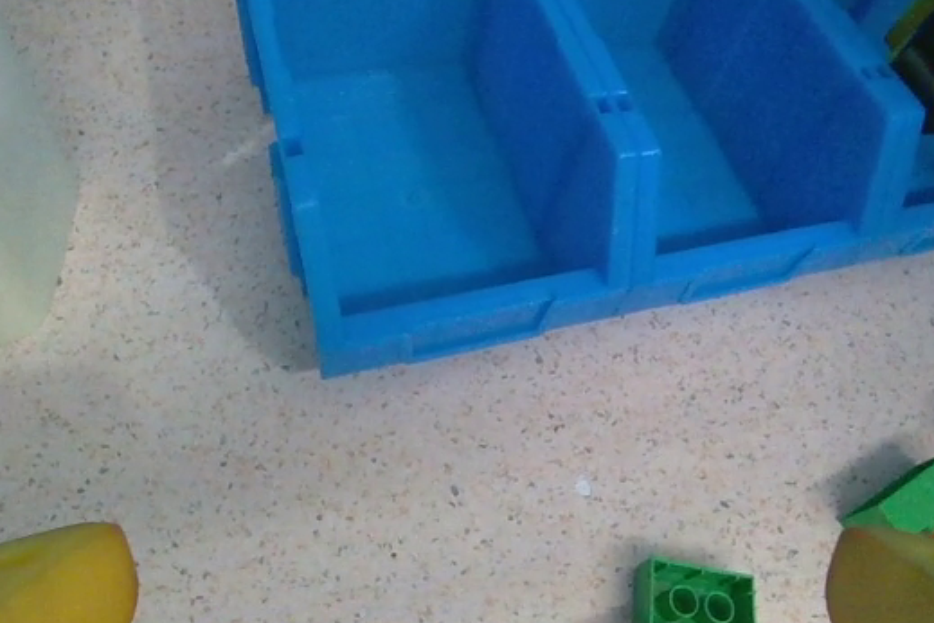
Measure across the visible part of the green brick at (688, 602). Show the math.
Physical size ~ 5.3 cm
Endpoints: (632, 596), (754, 610)
Size in the image = sqrt((754 - 632)**2 + (610 - 596)**2) = 123 px
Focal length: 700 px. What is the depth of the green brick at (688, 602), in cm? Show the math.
Distance from the camera = focal length * physical size / size in the image = 700 * 5.3 / 123 = 30.2 cm
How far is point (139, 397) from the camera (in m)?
0.34
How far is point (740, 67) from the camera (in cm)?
44.0
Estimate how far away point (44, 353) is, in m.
0.34
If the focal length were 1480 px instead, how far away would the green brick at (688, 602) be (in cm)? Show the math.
Distance from the camera = focal length * physical size / size in the image = 1480 * 5.3 / 123 = 63.8 cm
